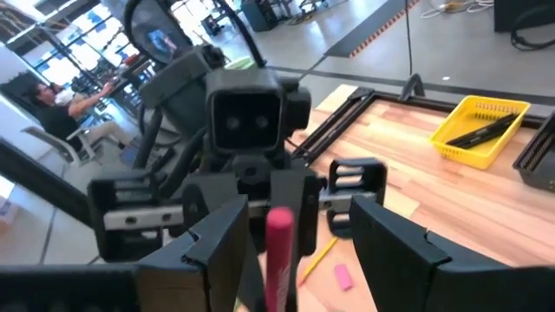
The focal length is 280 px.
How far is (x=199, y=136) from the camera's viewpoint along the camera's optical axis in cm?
22.2

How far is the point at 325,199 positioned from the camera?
19.5 cm

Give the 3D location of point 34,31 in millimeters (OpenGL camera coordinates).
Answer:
(-3355, 1770, -3893)

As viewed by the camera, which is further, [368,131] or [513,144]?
[368,131]

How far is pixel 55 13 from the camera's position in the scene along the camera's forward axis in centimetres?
391.5

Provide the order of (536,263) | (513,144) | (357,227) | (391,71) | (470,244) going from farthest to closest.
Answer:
(391,71) > (513,144) > (470,244) > (536,263) > (357,227)

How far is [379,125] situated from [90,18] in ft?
15.750

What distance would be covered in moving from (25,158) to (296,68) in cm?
326.0

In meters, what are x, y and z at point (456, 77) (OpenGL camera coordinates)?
(1.326, 0.589, -2.032)

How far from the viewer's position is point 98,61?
12.756ft

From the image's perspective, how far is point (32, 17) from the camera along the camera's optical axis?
3.870 metres

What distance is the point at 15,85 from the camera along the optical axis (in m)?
3.758

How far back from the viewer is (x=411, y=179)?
1.977 ft

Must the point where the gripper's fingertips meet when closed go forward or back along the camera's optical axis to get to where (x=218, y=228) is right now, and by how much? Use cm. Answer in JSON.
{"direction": "back", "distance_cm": 3.4}

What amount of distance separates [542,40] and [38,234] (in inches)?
223.51

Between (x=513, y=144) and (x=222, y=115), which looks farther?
(x=513, y=144)

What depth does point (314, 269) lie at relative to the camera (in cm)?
56.9

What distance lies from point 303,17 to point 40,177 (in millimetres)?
5014

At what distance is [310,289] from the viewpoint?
0.545 meters

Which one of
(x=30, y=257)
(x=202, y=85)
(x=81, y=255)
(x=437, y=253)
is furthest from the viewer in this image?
(x=30, y=257)

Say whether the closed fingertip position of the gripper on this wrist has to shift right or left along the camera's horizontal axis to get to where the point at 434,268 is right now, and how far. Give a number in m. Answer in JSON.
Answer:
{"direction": "right", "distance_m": 0.023}

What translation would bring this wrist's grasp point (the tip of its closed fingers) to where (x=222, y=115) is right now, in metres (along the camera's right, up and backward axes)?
(-0.043, 0.045, -0.066)

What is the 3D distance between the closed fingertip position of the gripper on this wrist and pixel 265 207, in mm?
73

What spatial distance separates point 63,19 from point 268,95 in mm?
5184

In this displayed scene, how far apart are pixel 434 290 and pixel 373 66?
2.896m

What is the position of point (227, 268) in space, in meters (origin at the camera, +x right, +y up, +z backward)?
(-0.013, -0.030, -0.075)
